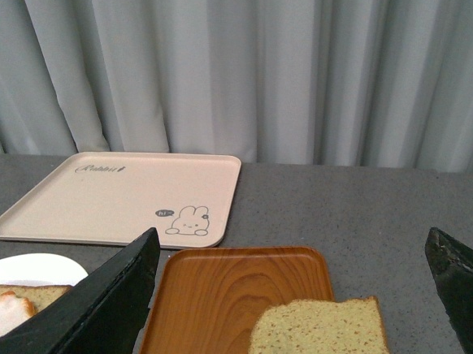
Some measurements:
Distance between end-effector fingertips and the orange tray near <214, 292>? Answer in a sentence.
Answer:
It's 35.0 centimetres.
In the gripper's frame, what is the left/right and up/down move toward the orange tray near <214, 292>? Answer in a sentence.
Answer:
Move 6.6 centimetres to the left and 28.1 centimetres down.
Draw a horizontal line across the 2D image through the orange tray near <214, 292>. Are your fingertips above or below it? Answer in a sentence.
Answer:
In the 2D image, the fingertips are above the orange tray near <214, 292>.
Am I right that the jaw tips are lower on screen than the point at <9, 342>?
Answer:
No.
